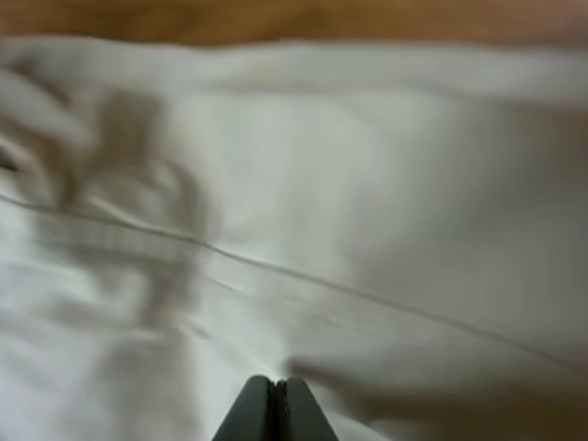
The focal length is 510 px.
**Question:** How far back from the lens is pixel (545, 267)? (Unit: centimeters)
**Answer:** approximately 9.8 centimeters

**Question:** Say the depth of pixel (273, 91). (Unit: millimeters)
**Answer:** approximately 137 millimeters

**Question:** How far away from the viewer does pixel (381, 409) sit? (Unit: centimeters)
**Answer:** approximately 11.4 centimeters

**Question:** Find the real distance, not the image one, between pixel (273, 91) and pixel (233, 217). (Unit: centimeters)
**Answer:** approximately 3.6 centimeters

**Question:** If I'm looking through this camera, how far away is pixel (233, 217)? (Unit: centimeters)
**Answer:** approximately 14.2 centimeters

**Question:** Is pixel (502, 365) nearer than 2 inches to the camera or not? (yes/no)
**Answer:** no

